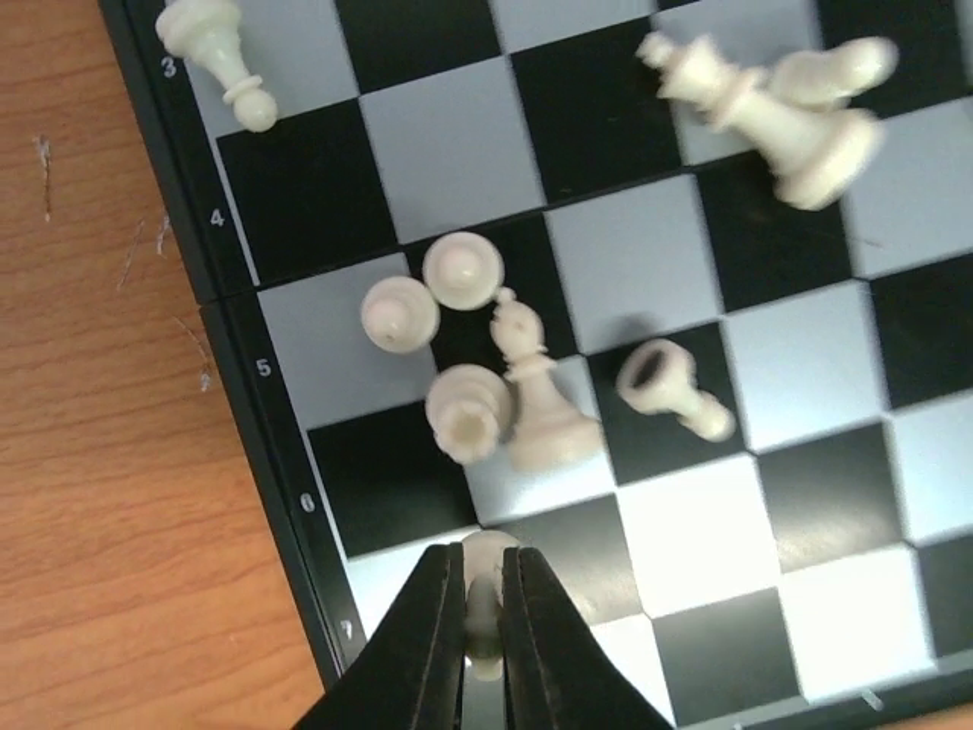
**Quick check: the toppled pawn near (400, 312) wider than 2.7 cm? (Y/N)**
N

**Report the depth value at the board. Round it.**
about 14 cm

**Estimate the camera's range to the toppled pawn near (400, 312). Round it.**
about 12 cm

